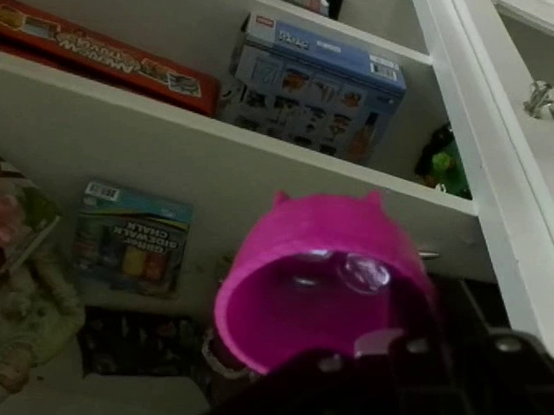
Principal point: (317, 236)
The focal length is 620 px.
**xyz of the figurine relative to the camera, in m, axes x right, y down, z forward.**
(-0.258, 0.073, 0.556)

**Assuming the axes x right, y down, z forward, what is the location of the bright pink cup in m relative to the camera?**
(-0.001, 0.020, 0.194)

